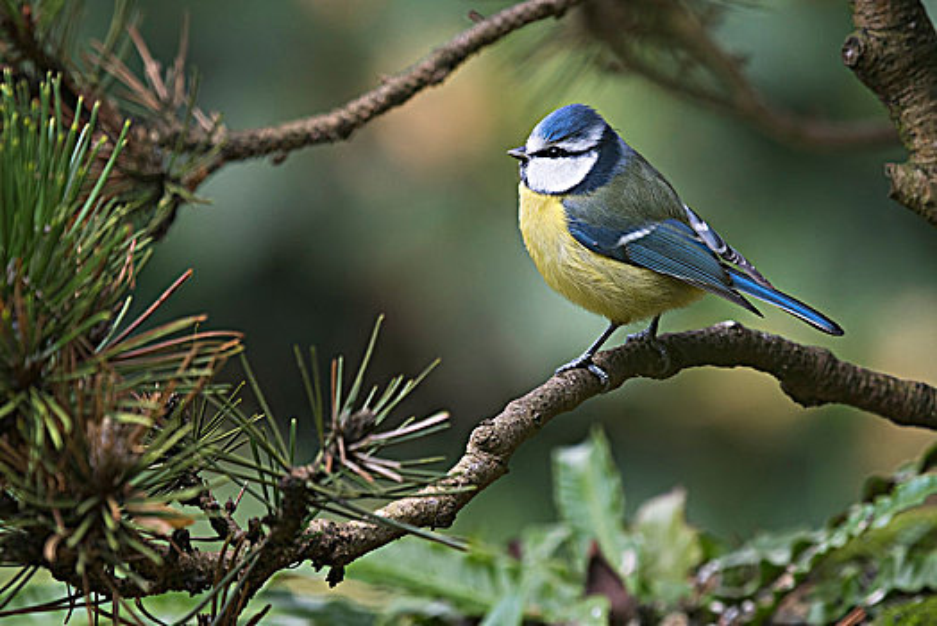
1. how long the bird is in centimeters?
Approx. 10.8cm
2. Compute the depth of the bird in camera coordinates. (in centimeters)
Approx. 46.7cm
